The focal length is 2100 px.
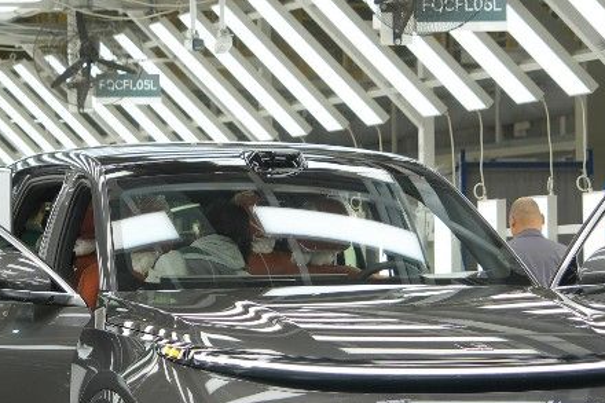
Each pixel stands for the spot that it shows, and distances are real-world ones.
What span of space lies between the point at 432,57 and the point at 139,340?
17754mm

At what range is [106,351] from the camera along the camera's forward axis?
21.9 feet

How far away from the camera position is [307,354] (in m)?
6.13

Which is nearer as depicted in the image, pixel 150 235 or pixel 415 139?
pixel 150 235

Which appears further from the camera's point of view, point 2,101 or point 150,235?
point 2,101

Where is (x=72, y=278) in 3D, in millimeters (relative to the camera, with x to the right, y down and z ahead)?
(-830, 278, 7558)

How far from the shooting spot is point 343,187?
7.63m

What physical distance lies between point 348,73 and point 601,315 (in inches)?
782

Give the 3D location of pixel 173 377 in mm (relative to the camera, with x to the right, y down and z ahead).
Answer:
(-382, 525, 6252)

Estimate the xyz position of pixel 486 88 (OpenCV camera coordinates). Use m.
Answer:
(2.09, -1.29, 24.32)

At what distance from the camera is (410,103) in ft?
82.6

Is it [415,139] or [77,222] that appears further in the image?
[415,139]

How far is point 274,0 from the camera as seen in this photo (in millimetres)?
25803

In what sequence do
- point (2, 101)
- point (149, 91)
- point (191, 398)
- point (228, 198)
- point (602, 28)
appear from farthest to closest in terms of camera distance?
point (2, 101), point (149, 91), point (602, 28), point (228, 198), point (191, 398)

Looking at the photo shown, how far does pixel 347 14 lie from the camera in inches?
972

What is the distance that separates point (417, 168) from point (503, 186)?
16.1m

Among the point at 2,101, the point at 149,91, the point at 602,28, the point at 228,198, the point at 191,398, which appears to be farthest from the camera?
the point at 2,101

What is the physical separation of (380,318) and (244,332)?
450 mm

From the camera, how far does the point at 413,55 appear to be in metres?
25.1

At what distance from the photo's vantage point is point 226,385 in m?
6.13

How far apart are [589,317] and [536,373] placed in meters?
0.60

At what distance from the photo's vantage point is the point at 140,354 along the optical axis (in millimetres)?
6437

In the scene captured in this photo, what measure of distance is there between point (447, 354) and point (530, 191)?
1745 centimetres
